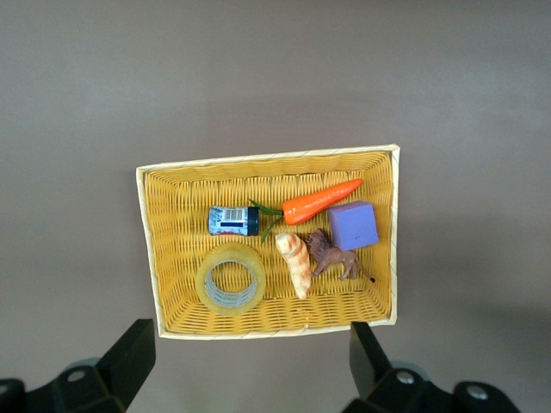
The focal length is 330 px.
Input: Explaining to a person looking back at the camera: is the tape on their right or left relative to the purple block at (353, 219)?
Output: right
Input: Listing the purple block at (353, 219) and the tape by position from left to right, someone accidentally reversed the order. Which ended up first, the purple block at (353, 219) or the tape?
Output: the purple block
Input: In pixel coordinates where y counts downward from the top row, which of the tape or the purple block at (353, 219) has the smaller y value?
Output: the purple block
Input: Claim one: the tape is longer than the yellow basket at (178, 193). Claim two: the tape is shorter than the yellow basket at (178, 193). Which one can be rejected, claim one or claim two?
Output: claim one
Input: To slide the yellow basket at (178, 193) toward the centre of the photo, which side of it should you push on, left or right?
Output: left
